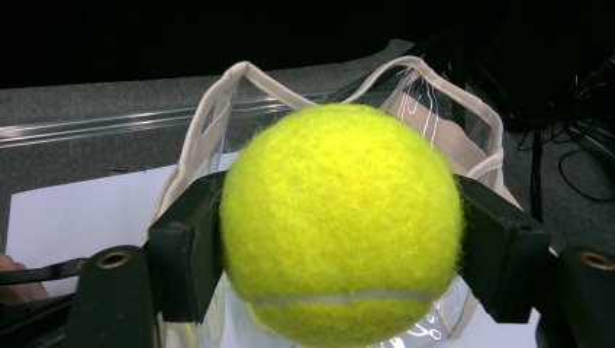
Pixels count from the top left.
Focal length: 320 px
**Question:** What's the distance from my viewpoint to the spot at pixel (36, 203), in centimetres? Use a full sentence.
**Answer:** The spot at pixel (36, 203) lies at roughly 32.2 cm from the camera.

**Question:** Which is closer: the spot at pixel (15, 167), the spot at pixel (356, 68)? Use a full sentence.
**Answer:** Checking the spot at pixel (15, 167) against the spot at pixel (356, 68), the one with less depth is the spot at pixel (15, 167).

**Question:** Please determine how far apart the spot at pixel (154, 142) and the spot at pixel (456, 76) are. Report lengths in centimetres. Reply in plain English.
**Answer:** Straight-line distance, the spot at pixel (154, 142) to the spot at pixel (456, 76): 123.1 cm.

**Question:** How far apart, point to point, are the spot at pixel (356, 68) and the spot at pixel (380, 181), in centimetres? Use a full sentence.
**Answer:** As the crow flies, the spot at pixel (356, 68) to the spot at pixel (380, 181) is 139.2 cm.

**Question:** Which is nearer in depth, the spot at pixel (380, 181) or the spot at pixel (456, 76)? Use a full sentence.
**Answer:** Weighing the spot at pixel (380, 181) against the spot at pixel (456, 76) for camera distance, the nearer is the spot at pixel (380, 181).

